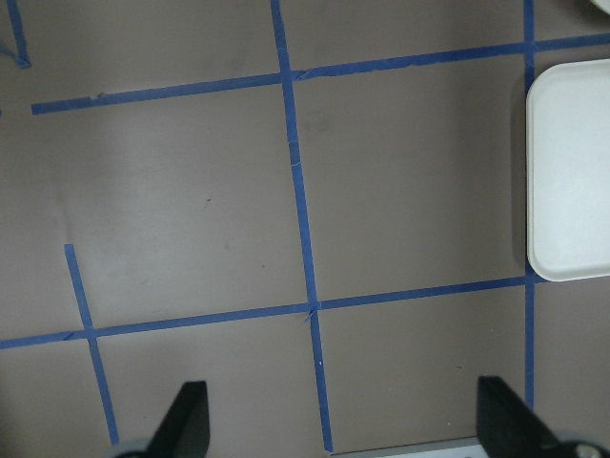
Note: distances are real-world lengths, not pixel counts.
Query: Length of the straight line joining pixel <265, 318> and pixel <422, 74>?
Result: 29.9 cm
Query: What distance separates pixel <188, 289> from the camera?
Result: 47.7 cm
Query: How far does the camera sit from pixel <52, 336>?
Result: 48.6 cm
